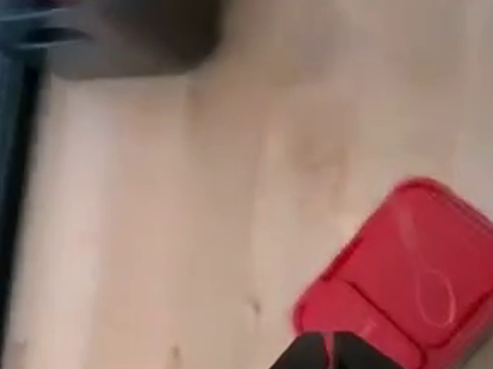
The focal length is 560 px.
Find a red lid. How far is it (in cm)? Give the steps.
Pixel: (418, 287)
Endpoints: (352, 240), (475, 344)
Span in the image = sqrt((475 - 352)**2 + (344 - 240)**2) = 161 px
Real span ~ 4.7 cm
Depth = focal length * real span / span in the image = 560 * 4.7 / 161 = 16.3 cm
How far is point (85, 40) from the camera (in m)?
0.270
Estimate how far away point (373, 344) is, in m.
0.165
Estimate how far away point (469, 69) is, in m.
0.244
